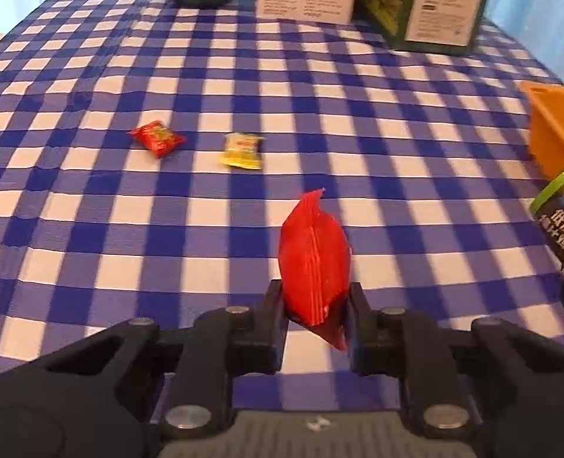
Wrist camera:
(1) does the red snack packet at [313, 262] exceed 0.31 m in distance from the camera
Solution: no
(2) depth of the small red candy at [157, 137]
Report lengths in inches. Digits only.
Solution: 13.4
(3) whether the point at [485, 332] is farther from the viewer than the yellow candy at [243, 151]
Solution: no
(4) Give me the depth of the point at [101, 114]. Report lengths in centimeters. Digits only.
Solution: 37.9
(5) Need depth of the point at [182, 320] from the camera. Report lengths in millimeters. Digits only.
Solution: 253
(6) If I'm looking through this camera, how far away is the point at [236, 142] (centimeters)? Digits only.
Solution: 35.2
